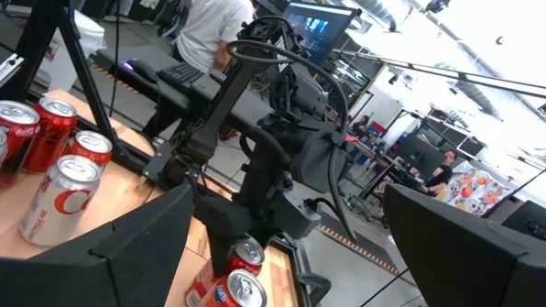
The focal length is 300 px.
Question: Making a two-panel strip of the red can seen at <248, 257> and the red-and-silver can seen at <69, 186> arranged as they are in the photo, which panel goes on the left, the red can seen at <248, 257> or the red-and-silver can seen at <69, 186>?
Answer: the red-and-silver can

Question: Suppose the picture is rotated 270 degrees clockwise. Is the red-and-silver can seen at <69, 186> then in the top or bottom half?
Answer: bottom

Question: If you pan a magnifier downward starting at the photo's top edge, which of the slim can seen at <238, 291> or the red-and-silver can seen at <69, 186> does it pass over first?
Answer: the red-and-silver can

